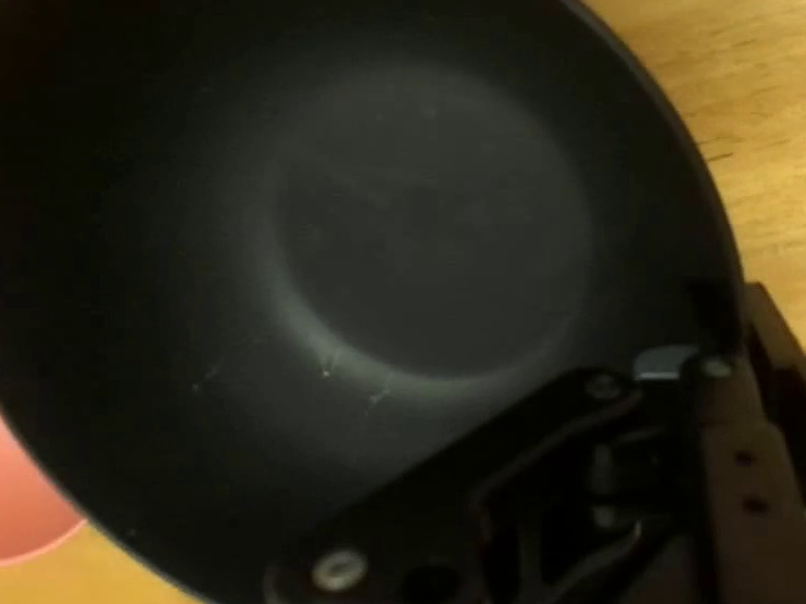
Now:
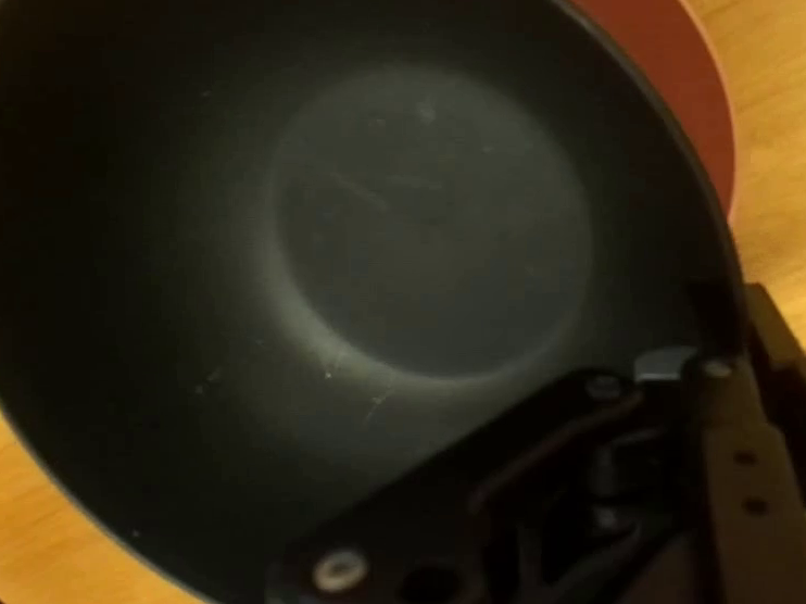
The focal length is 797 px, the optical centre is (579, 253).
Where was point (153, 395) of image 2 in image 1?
moved
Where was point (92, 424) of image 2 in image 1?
moved
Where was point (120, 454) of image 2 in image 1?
moved
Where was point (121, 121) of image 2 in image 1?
moved
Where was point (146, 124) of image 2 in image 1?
moved
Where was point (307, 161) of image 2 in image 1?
moved
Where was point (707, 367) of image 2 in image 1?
on the gripper
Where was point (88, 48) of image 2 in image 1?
moved
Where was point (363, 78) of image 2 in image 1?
moved
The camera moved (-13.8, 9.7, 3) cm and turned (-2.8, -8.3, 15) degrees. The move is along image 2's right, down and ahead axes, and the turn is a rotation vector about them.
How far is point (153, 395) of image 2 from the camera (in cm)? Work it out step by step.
Same point in image 1: it moved, so can't triangulate
Estimated depth ~ 20.5 cm
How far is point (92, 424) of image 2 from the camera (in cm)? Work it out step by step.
Same point in image 1: it moved, so can't triangulate
Estimated depth ~ 19.0 cm
